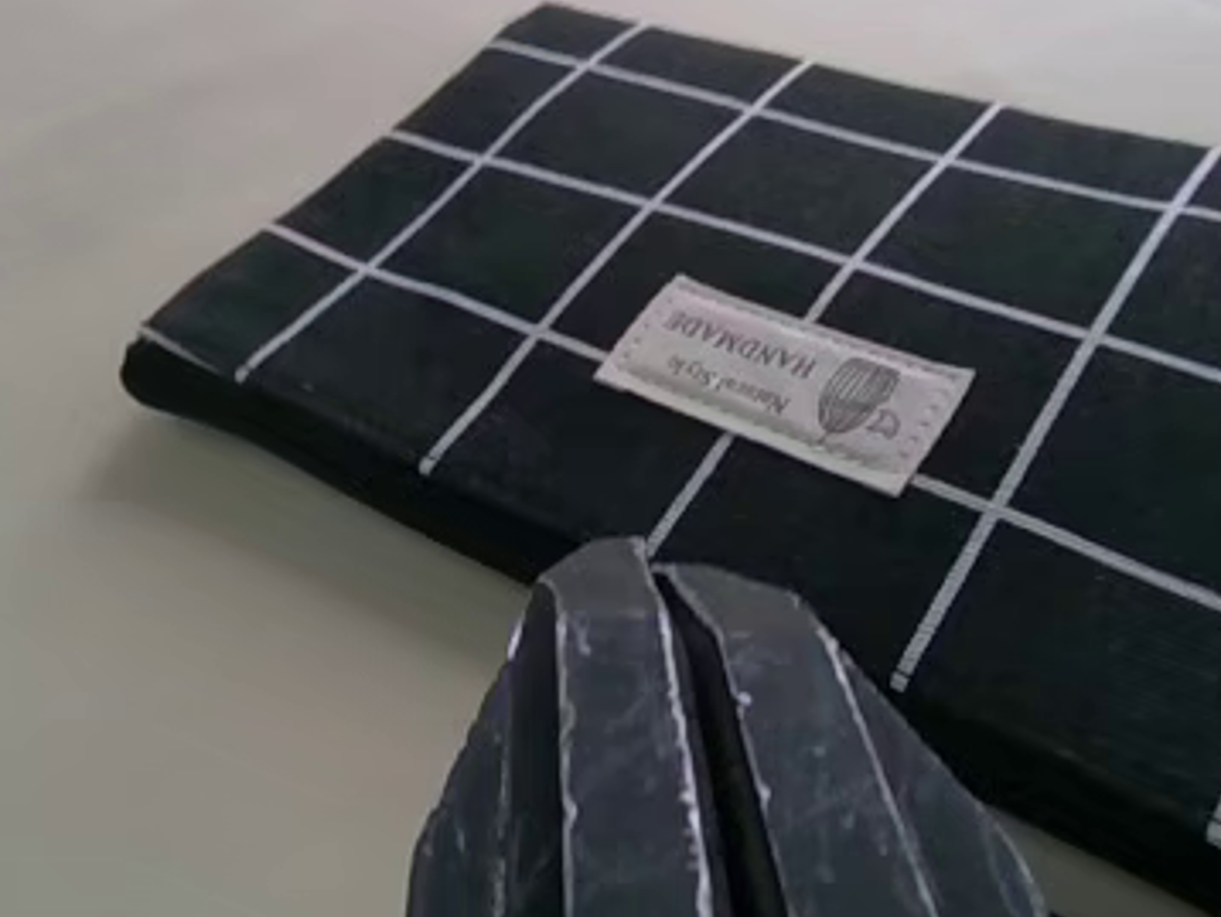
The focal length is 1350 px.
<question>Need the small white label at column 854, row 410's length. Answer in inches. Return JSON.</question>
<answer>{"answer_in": 2.0}</answer>
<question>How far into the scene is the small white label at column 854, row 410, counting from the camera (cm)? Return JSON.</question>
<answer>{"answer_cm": 19.9}</answer>
